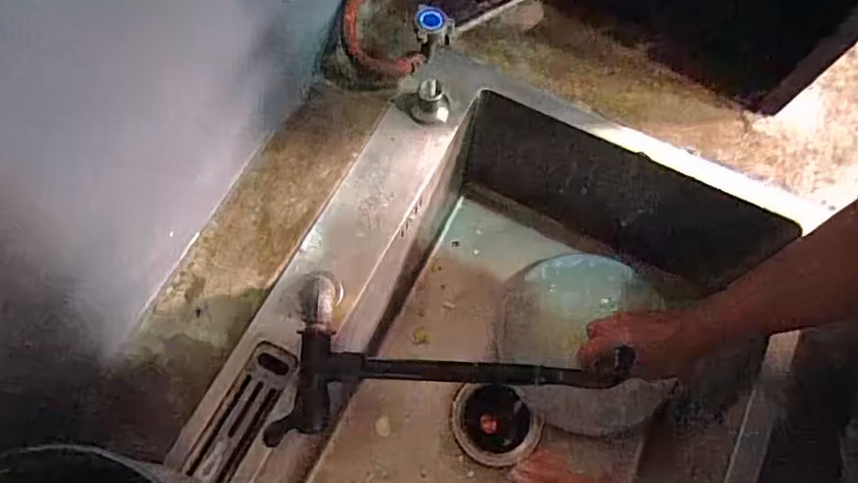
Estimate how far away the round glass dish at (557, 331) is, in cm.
71.9
